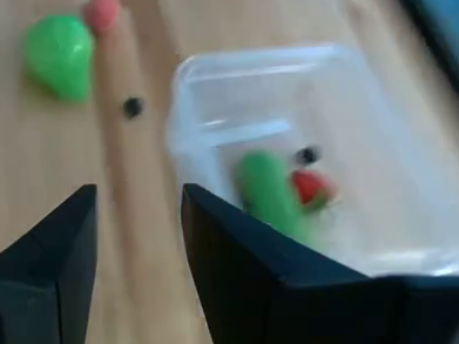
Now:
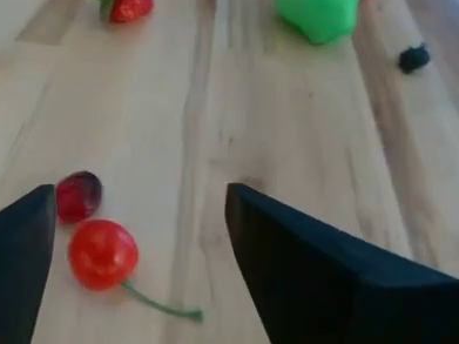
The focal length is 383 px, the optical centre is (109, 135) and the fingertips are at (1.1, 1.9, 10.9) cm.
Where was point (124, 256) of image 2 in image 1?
out of view
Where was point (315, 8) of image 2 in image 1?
[57, 75]
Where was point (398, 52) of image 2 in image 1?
[123, 100]
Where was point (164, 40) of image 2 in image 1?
out of view
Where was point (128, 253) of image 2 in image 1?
out of view
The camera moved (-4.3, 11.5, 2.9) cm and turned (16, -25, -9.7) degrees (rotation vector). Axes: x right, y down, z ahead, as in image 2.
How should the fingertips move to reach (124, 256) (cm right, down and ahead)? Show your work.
Same point in image 1: out of view, so can't triangulate
Estimated depth ≈ 13.8 cm
Right of the camera = (x − centre x) × depth ÷ focal length = (124 − 109) × 13.8 ÷ 383 = 0.5 cm
Down from the camera = (y − centre y) × depth ÷ focal length = (256 − 135) × 13.8 ÷ 383 = 4.4 cm
From the fingertips = (right, down, depth) − fingertips = (0.5, 4.4, 13.8) − (1.1, 1.9, 10.9) = (-0.6, 2.5, 2.9) cm
If I closed now, would that point be between the fingertips? no
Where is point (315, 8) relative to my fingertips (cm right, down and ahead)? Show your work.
Same point in image 1: (57, 75)
Lens distortion: small
With the camera's turn undone = (57, 75) rotated by (-16, 25, 9.7) degrees = (230, 190)
Disparity in y = 190 − 8 = 182 px
Pixels from centre = 190 − 135 = 55 px
Depth = (focal length × move down − pixels from centre × move ahead) ÷ disparity = (383 × 11.5 − 55 × 2.9) ÷ 182 = (4404.5 − 159.5) ÷ 182 = 4245 ÷ 182 = 23.3 cm
Right of the camera = (x − centre x) × depth ÷ focal length = (315 − 109) × 23.3 ÷ 383 = 12.5 cm
Down from the camera = (y − centre y) × depth ÷ focal length = (8 − 135) × 23.3 ÷ 383 = -7.7 cm
From the fingertips = (right, down, depth) − fingertips = (12.5, -7.7, 23.3) − (1.1, 1.9, 10.9) = (11.4, -9.6, 12.4) cm
If I closed now, would that point be between the fingertips? no
